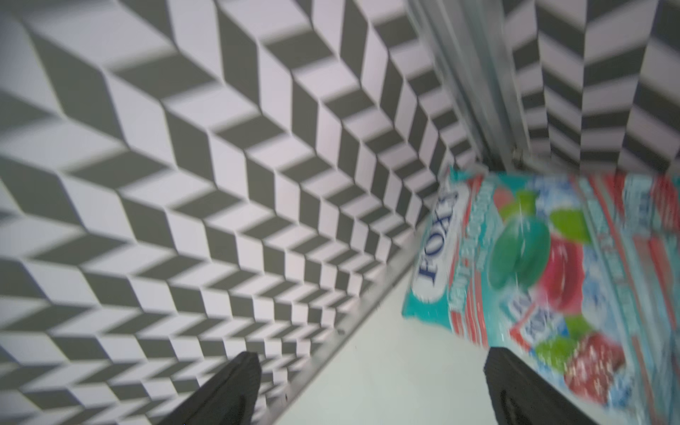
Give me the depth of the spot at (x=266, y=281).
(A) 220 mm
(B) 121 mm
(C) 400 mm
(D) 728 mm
A
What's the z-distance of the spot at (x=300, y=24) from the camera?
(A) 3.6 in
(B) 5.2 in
B
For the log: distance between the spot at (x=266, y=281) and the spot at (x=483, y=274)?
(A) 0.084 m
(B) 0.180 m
B
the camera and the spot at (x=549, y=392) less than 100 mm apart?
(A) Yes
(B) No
A
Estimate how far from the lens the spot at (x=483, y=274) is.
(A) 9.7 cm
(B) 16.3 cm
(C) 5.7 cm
B
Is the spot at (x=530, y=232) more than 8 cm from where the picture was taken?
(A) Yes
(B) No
A
